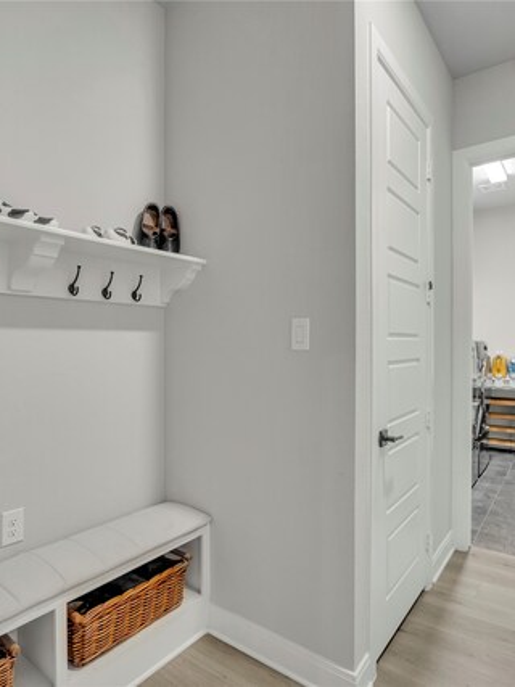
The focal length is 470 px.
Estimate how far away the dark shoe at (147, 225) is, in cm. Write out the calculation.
Edge pixels: (151, 202), (146, 247)
Real size across the view: about 19.2 cm
Size in pixels = sqrt((151 - 146)^2 + (247 - 202)^2) = 45 px
Distance from the camera = focal length * real size / size in pixels = 470 * 19.2 / 45 = 200.5 cm
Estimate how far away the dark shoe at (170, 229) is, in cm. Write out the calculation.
Edge pixels: (170, 205), (170, 252)
Real size across the view: about 20.4 cm
Size in pixels = 252 - 205 = 47 px
Distance from the camera = focal length * real size / size in pixels = 470 * 20.4 / 47 = 204.0 cm
